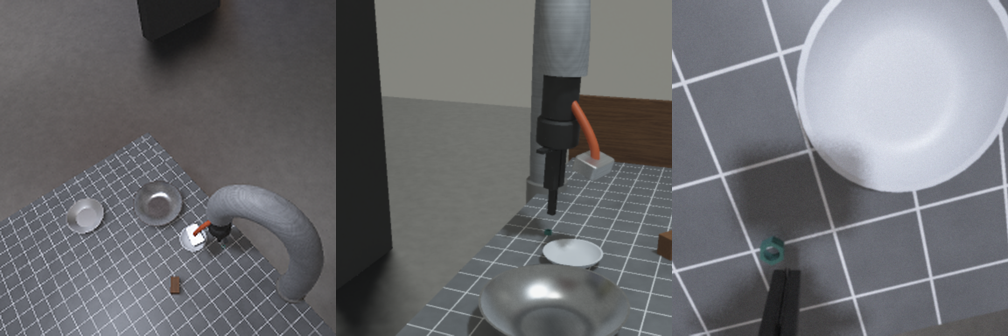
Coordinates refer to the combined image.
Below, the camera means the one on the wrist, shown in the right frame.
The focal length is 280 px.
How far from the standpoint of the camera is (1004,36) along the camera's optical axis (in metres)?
0.116

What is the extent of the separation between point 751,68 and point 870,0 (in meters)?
0.059

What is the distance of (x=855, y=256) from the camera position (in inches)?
6.36

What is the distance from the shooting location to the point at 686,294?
0.525ft

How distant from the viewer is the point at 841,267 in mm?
163

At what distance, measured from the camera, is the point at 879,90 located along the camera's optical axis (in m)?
0.131

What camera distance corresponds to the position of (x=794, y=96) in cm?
13.2

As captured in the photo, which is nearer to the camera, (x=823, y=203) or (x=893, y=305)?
(x=823, y=203)

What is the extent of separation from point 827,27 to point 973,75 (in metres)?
0.069

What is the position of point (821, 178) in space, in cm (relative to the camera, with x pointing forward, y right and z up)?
(14.6, -1.0, -0.5)

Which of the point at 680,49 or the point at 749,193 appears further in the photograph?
the point at 749,193

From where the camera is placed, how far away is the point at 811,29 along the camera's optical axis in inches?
4.25

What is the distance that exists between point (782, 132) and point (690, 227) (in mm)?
75

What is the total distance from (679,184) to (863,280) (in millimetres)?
117

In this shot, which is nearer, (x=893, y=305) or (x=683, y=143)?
(x=683, y=143)

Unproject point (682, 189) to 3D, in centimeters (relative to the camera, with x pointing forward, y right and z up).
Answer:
(14.1, -8.3, -1.1)

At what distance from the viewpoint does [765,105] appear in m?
0.132
